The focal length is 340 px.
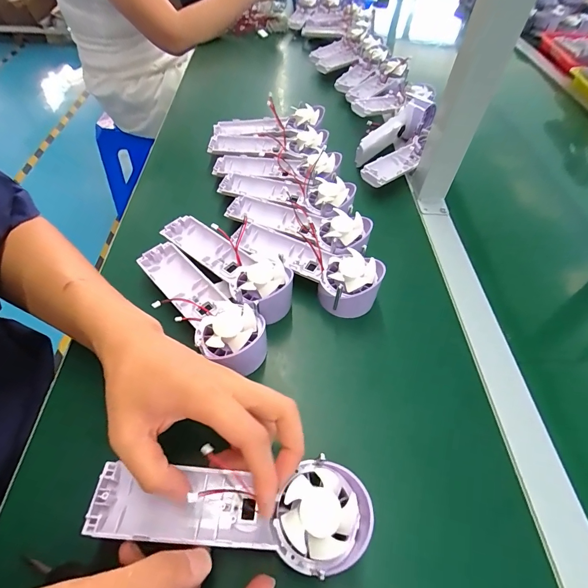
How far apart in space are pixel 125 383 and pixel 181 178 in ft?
3.539

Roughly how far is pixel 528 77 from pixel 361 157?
0.426 meters

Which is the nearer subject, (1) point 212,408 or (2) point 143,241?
(1) point 212,408

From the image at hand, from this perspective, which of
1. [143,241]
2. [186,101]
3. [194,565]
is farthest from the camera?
[143,241]

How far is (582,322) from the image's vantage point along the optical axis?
758 mm

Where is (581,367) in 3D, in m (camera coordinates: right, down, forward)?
(0.652, 0.167, 0.783)

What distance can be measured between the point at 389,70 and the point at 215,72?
470mm

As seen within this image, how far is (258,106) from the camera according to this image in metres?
0.871

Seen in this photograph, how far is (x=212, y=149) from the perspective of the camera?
50.7 cm

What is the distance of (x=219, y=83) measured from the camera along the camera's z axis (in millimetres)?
892

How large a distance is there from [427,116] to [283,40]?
569 millimetres

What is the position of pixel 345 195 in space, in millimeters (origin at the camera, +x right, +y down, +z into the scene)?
(62, -120, 421)

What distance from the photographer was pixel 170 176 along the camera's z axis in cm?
118.8

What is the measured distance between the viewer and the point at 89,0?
30.76 inches

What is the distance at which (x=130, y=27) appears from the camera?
86.1cm

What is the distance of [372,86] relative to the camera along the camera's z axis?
2.139ft

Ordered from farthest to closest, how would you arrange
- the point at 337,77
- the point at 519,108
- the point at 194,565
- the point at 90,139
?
1. the point at 90,139
2. the point at 519,108
3. the point at 337,77
4. the point at 194,565

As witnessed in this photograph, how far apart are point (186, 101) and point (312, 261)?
0.871m

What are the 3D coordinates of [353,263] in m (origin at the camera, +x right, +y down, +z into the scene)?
(0.061, -0.031, 0.349)

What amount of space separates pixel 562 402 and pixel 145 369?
0.974 meters

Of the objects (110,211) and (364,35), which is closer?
(364,35)

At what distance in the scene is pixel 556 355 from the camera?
0.828 metres

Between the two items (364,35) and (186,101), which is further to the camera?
(186,101)
